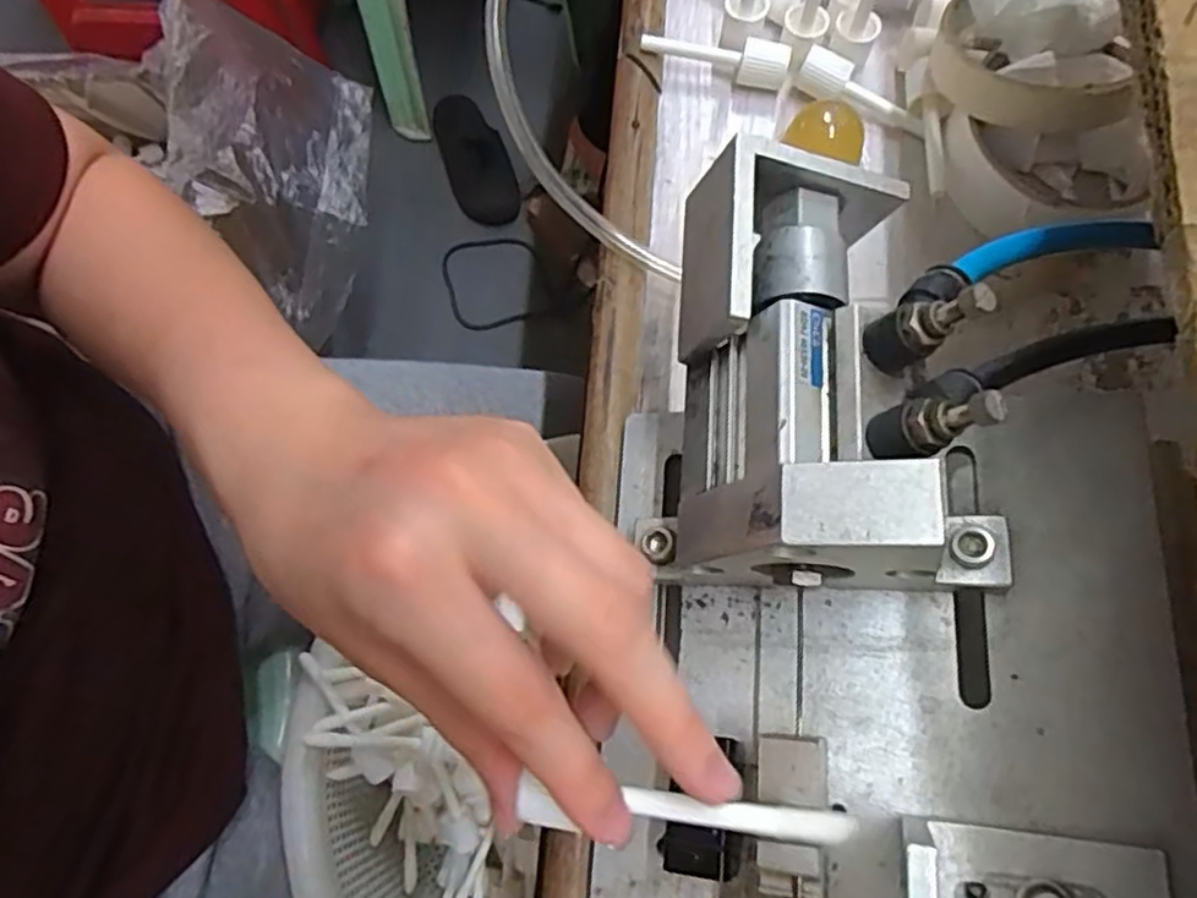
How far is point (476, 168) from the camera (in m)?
1.129
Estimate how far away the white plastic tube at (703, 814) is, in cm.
19.2
